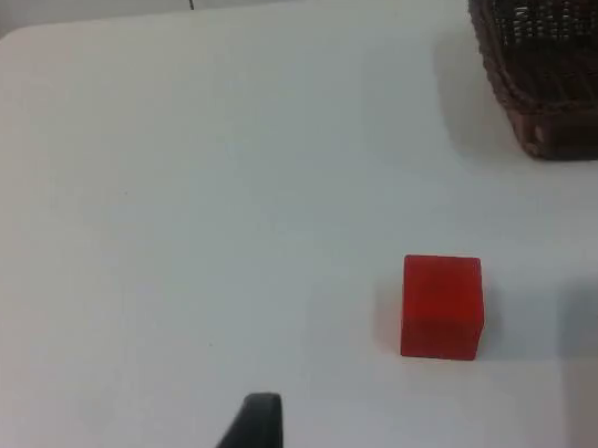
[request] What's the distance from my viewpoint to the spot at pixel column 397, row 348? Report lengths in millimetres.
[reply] 452 mm
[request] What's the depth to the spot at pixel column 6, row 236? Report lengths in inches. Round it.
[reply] 22 in
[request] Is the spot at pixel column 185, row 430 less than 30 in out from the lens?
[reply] yes
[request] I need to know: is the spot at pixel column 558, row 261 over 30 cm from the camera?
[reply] yes
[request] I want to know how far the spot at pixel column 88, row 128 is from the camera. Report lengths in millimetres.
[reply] 632 mm
